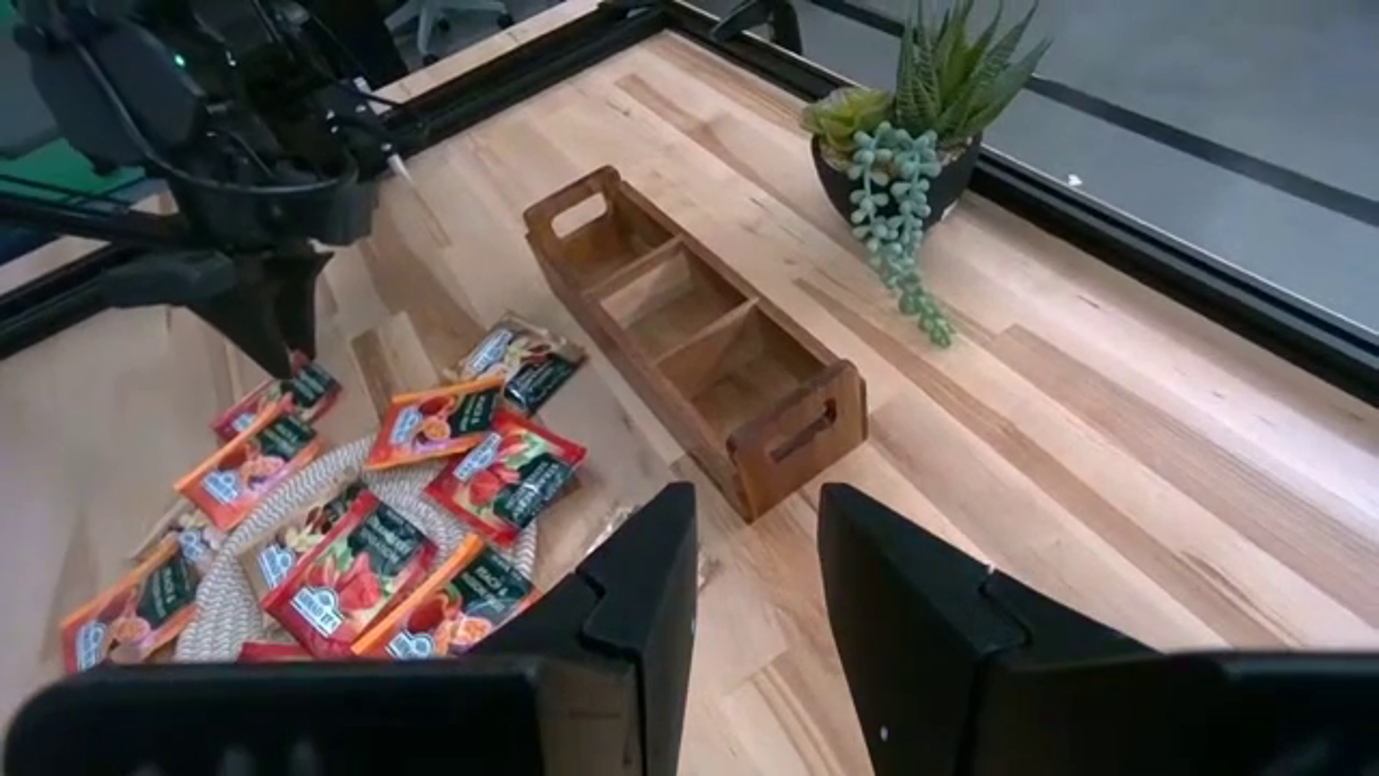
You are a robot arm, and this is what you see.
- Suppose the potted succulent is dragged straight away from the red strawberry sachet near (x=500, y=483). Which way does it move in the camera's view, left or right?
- Right
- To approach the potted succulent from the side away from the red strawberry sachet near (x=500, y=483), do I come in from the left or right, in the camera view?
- Right
